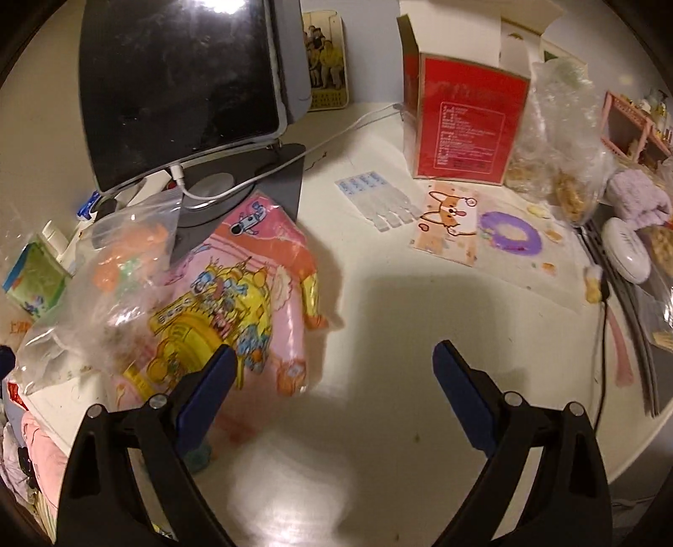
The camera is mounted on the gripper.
How far is the pink cartoon wrapper @ (235, 294) to the cluttered white table @ (379, 420) in meters? Answer: about 0.119 m
I want to know how far the cluttered white table @ (379, 420) is from the camera. Use meters. Answer: about 0.118 m
Guess how far point (382, 187) is from the lens. Use meters. Answer: about 0.229 m
Camera distance of point (452, 464) in meters? Answer: about 0.098 m
